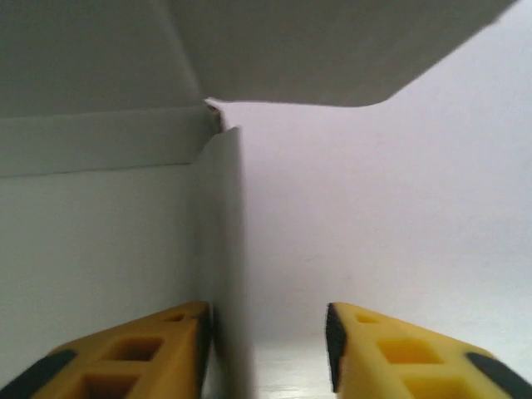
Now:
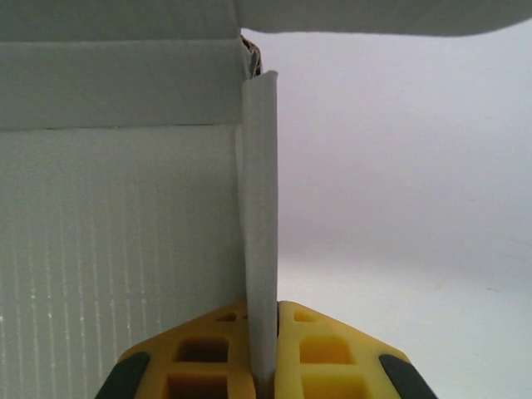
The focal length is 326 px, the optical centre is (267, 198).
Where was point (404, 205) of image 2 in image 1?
[461, 68]
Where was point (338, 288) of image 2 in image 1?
[401, 197]
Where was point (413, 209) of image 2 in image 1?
[474, 71]
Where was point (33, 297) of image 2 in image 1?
out of view
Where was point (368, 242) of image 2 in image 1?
[426, 126]
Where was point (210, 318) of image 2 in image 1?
on the gripper
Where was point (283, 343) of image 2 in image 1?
on the gripper
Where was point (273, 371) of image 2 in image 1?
on the gripper
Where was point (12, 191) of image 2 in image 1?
out of view
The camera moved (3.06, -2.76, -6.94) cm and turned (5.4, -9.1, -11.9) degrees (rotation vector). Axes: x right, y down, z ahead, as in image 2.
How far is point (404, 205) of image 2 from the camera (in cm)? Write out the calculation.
In image 1: (461, 68)
Lens distortion: small
Corrected for the turn = (461, 68) rotated by (-5.4, 9.1, 11.9) degrees = (555, 140)
Parallax in x = 555 - 404 = 151 px
Pixels from centre = 555 - 267 = 288 px
Depth = (focal length × move right - pixels from centre × move ahead) / parallax = (326 × 3.06 - 288 × (-6.94)) / 151 = (997.56 - (-1998.72)) / 151 = 2996.28 / 151 = 19.8 cm
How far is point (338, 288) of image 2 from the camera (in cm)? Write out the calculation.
In image 1: (401, 197)
Lens distortion: small
Corrected for the turn = (401, 197) rotated by (-5.4, 9.1, 11.9) degrees = (461, 265)
Parallax in x = 461 - 338 = 123 px
Pixels from centre = 461 - 267 = 194 px
Depth = (focal length × move right - pixels from centre × move ahead) / parallax = (326 × 3.06 - 194 × (-6.94)) / 123 = (997.56 - (-1346.36)) / 123 = 2343.92 / 123 = 19.1 cm
